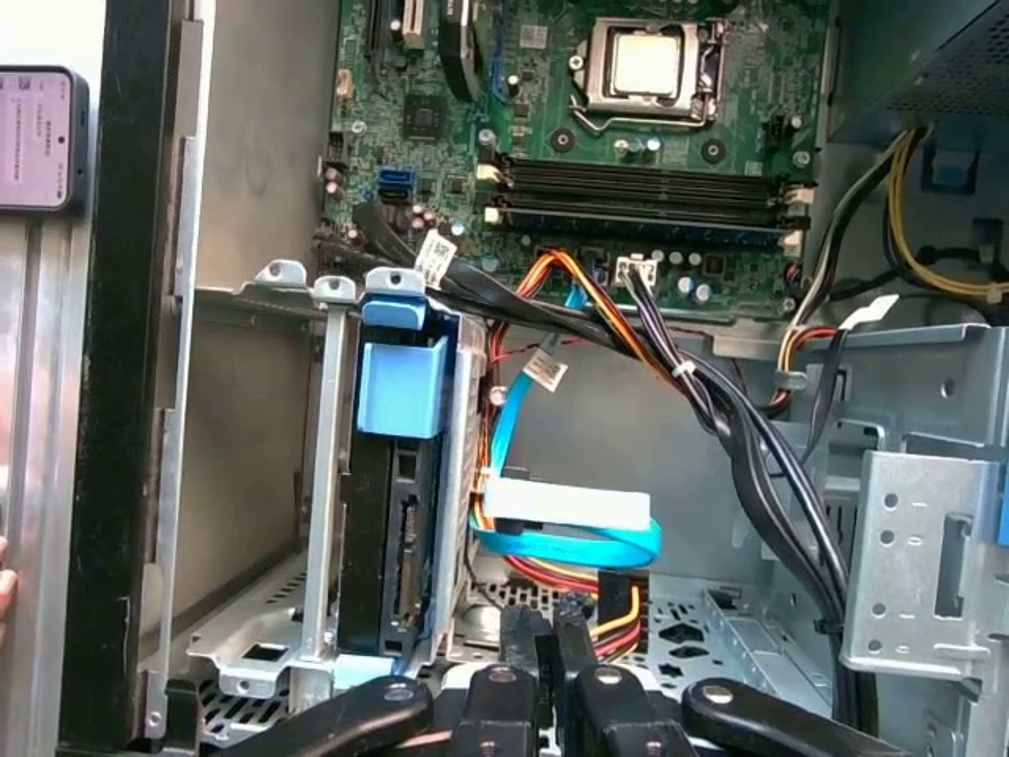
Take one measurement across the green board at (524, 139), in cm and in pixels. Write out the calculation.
True size ≈ 24.2 cm
Edges: (334, 125), (815, 162)
Apparent size = √((815 − 334)² + (162 − 125)²) = 482 px
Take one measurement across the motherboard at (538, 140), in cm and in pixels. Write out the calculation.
True size ≈ 24.3 cm
Edges: (332, 124), (814, 163)
Apparent size = √((814 − 332)² + (163 − 124)²) = 484 px
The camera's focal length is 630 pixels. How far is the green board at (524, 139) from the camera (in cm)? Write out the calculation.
Distance from the camera = focal length × true size / apparent size = 630 × 24.2 / 482 = 31.6 cm
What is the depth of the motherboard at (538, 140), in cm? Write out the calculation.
Distance from the camera = focal length × true size / apparent size = 630 × 24.3 / 484 = 31.6 cm
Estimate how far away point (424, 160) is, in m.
0.317
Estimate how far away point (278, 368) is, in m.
0.295
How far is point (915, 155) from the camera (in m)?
0.313
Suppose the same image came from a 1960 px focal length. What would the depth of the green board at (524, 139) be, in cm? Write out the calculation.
Distance from the camera = focal length × true size / apparent size = 1960 × 24.2 / 482 = 98.4 cm
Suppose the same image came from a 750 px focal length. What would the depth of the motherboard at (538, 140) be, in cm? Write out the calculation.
Distance from the camera = focal length × true size / apparent size = 750 × 24.3 / 484 = 37.7 cm
